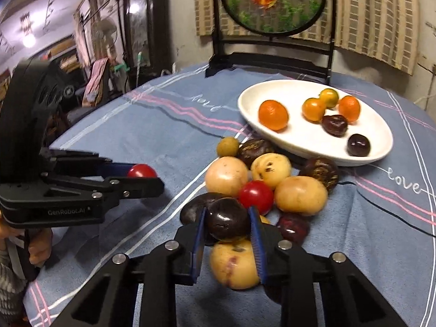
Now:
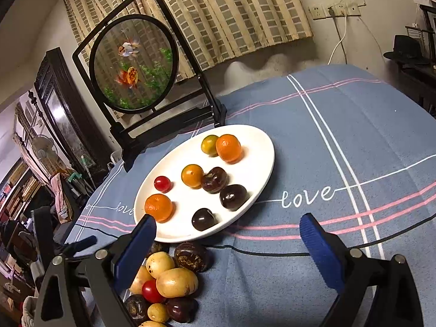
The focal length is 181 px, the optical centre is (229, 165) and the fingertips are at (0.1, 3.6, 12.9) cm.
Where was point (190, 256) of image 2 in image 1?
[330, 172]
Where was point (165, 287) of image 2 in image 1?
[297, 193]
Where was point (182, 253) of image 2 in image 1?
[323, 165]
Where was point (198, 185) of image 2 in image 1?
[316, 120]
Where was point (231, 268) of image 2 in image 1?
[357, 203]
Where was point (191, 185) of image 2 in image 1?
[309, 116]
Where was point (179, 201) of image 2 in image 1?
[291, 123]
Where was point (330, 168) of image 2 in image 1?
[418, 174]
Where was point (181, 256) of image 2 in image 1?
[319, 168]
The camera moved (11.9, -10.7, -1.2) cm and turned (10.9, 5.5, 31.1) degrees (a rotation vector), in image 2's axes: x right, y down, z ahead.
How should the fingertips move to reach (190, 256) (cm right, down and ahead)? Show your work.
Same point in image 1: (330, 172)
Lens distortion: too large to triangulate
Depth ≈ 17.1 cm
Right of the camera ≈ -4.1 cm
Down from the camera ≈ 9.6 cm
From the fingertips = (right, down, depth) - fingertips = (-4.1, 9.6, 17.1) - (0.1, 3.6, 12.9) = (-4.2, 6.0, 4.2) cm
Between the fingers? no
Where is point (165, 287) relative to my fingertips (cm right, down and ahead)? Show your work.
Same point in image 1: (297, 193)
Lens distortion: too large to triangulate
Depth ≈ 14.2 cm
Right of the camera ≈ -6.4 cm
Down from the camera ≈ 12.1 cm
From the fingertips = (right, down, depth) - fingertips = (-6.4, 12.1, 14.2) - (0.1, 3.6, 12.9) = (-6.5, 8.5, 1.3) cm
Between the fingers? no
